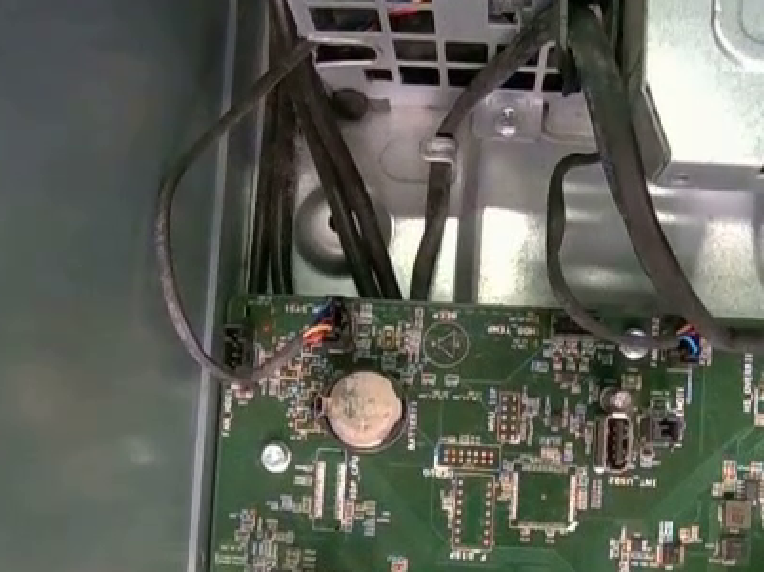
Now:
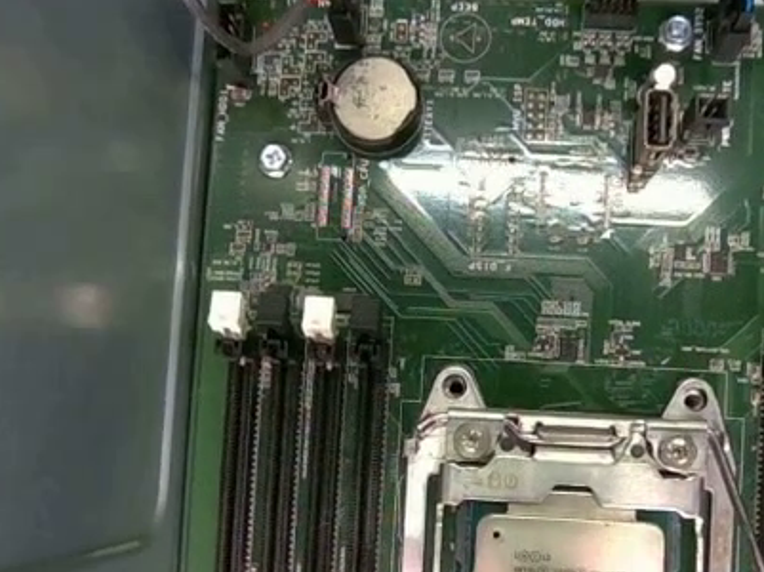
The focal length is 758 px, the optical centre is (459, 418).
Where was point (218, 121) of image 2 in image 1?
[223, 417]
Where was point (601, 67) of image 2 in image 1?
[567, 373]
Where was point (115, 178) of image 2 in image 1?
[136, 538]
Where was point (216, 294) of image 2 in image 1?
out of view
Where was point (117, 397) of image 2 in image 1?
out of view
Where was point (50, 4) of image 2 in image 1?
[85, 451]
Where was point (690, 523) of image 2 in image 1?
out of view
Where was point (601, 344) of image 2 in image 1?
out of view
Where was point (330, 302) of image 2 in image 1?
out of view
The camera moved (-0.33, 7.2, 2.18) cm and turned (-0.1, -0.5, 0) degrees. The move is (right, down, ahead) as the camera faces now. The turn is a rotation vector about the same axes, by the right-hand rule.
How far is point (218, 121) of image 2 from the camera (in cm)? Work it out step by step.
Same point in image 1: (223, 417)
Lens distortion: small
With the camera's turn undone = (223, 417) rotated by (0.1, 0.5, 0) degrees = (230, 416)
Parallax in y = 416 - 121 = 295 px
Pixels from centre = 416 - 418 = -2 px
Depth = (focal length × move down - pixels from centre × move ahead) / parallax = (758 × 7.2 - (-2) × 2.18) / 295 = (5457.6 - (-4.36)) / 295 = 5461.96 / 295 = 18.5 cm
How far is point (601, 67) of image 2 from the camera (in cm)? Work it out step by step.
Same point in image 1: (567, 373)
Lens distortion: small
With the camera's turn undone = (567, 373) rotated by (0.1, 0.5, 0) degrees = (574, 372)
Parallax in y = 372 - 67 = 305 px
Pixels from centre = 372 - 418 = -46 px
Depth = (focal length × move down - pixels from centre × move ahead) / parallax = (758 × 7.2 - (-46) × 2.18) / 305 = (5457.6 - (-100.28)) / 305 = 5557.88 / 305 = 18.2 cm
